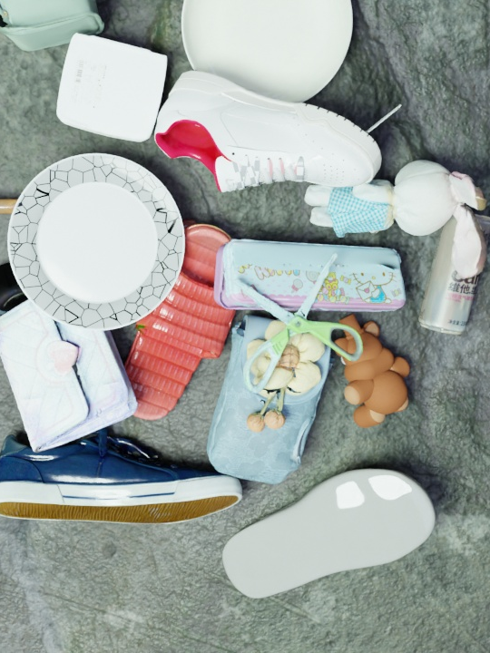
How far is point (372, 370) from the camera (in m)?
0.933
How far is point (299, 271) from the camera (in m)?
0.885
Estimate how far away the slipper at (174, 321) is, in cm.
94.3
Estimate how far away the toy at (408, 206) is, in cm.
91.2
